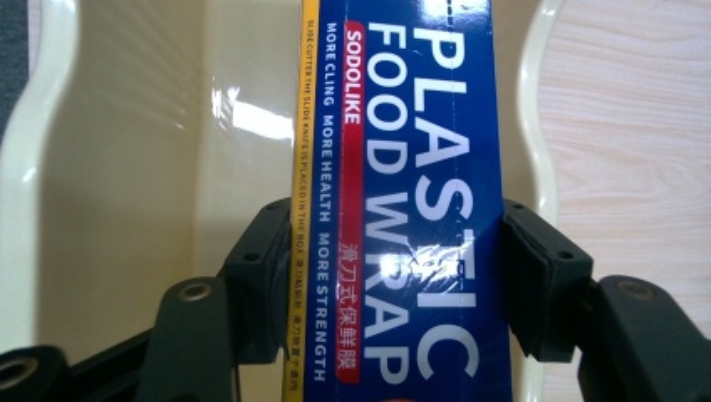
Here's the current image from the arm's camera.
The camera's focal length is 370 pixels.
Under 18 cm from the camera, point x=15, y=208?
yes
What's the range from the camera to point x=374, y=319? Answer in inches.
Around 3.3 in.
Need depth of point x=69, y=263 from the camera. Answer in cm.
About 10.9 cm.
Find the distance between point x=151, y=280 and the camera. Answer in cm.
Point x=151, y=280 sits about 17.9 cm away.
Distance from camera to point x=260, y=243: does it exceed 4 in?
no
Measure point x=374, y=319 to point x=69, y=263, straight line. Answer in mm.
Close to 94 mm.
